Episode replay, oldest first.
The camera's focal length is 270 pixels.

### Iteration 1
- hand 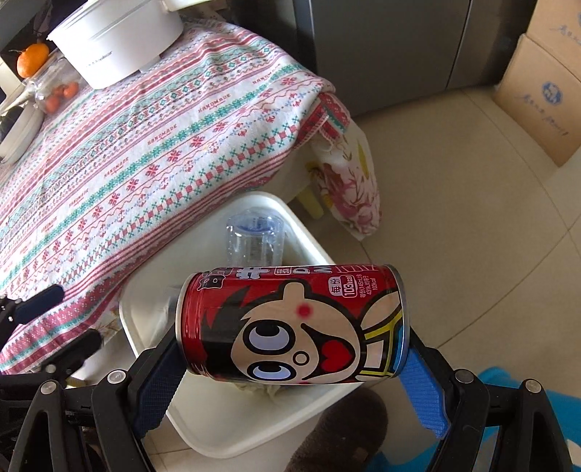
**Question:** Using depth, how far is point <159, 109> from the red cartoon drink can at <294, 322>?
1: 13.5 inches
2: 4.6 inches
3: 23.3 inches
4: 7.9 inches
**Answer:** 1

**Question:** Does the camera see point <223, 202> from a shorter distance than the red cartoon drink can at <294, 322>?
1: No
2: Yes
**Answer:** 1

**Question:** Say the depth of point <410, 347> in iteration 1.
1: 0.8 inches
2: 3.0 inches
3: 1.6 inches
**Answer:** 2

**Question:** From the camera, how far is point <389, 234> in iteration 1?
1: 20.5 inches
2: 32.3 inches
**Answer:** 1


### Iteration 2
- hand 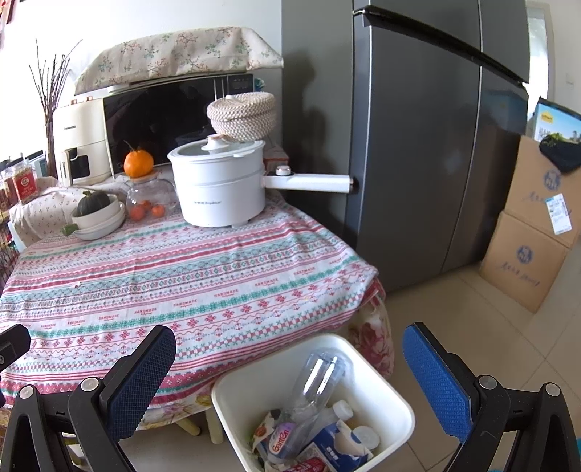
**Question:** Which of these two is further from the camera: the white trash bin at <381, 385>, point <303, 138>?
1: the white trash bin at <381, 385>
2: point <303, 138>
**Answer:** 2

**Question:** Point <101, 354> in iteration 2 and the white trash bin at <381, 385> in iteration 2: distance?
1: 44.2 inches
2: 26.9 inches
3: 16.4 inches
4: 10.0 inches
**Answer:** 3

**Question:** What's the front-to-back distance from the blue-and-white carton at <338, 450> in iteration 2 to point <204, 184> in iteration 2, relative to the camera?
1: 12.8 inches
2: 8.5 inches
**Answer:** 2

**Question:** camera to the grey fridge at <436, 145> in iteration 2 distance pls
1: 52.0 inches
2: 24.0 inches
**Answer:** 2

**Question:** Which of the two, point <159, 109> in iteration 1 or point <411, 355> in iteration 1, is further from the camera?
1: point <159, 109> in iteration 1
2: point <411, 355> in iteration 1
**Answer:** 1

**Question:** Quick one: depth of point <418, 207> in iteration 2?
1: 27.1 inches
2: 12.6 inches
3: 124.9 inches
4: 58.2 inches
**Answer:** 1

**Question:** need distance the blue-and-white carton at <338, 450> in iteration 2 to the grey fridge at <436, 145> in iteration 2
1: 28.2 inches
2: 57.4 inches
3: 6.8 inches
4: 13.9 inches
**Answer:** 1

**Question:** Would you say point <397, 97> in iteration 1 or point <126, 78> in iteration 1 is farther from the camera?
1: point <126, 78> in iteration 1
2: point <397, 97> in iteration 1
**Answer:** 2

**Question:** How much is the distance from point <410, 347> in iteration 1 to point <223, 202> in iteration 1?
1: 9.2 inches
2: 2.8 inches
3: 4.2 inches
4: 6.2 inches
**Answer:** 1

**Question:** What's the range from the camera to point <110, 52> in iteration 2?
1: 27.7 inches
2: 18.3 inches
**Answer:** 2

